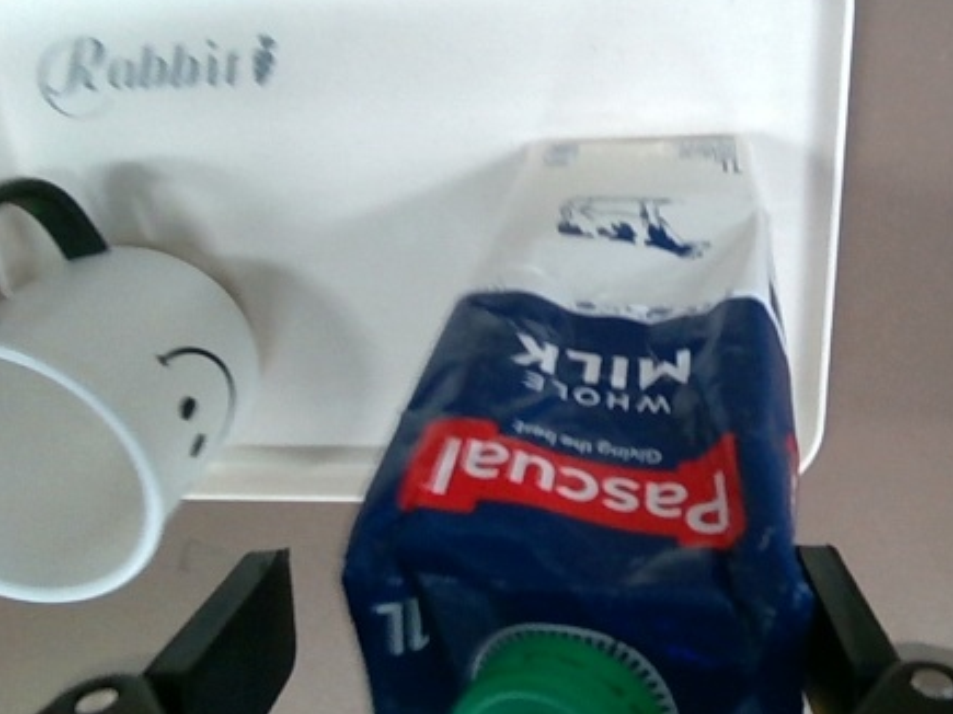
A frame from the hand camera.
1. How far must the end effector travel sideways and vertically to aim directly at the tray near (x=294, y=106)?
A. 3.7 in to the right and 3.7 in up B. 3.7 in to the left and 3.7 in up C. 3.7 in to the left and 3.7 in down D. 3.7 in to the right and 3.7 in down
B
2. is the cup near (x=60, y=415) left of the jaws
A. Yes B. No
A
3. How far forward, along the gripper's axis, is the cup near (x=60, y=415) from the tips of the jaws?
A. 20.5 in B. 5.1 in C. 10.3 in D. 2.6 in
B
